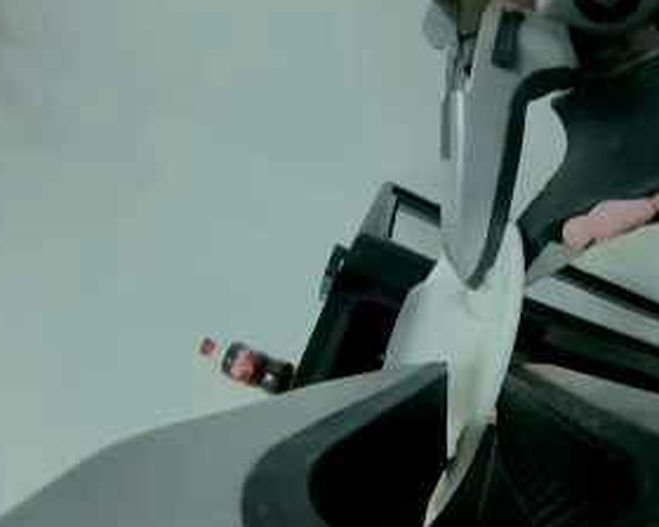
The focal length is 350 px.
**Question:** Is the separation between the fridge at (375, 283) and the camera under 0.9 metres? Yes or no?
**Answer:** Yes.

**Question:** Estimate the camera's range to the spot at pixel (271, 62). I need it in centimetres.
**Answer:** It's about 65.2 centimetres away.

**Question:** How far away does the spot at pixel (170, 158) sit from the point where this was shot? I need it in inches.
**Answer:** Approximately 37.0 inches.

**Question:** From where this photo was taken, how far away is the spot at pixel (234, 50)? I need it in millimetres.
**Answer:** It's roughly 663 millimetres from the lens.

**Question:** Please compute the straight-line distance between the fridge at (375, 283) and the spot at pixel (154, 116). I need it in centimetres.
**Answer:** About 78.0 centimetres.

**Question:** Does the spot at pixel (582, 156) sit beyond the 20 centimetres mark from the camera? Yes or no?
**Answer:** No.

